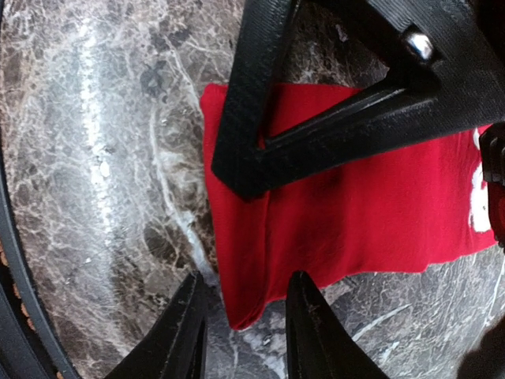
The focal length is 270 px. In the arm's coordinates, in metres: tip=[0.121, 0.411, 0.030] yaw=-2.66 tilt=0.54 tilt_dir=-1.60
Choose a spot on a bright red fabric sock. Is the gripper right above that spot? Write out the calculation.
Bright red fabric sock: at (393, 211)
Going straight down, the gripper lands at: (240, 274)
Error right in the picture ≈ 0.069 m
Error up in the picture ≈ 0.017 m
Picture right, in the arm's axes = (cos(yaw), sin(yaw)) = (cos(-2.66), sin(-2.66)) = (-0.886, -0.463)
Picture up, in the arm's axes = (-sin(yaw), cos(yaw)) = (0.463, -0.886)
Move = error right × picture right + error up × picture up = 0.069 × (-0.886, -0.463) + 0.017 × (0.463, -0.886) = (-0.053, -0.047) m
Goal = tip + move = (0.121, 0.411) + (-0.053, -0.047) = (0.068, 0.364) m
Distance to move = √((-0.053)² + (-0.047)²) = 0.071 m
Lined up (within 0.02 m)? 0.071 ≥ 0.02, so no
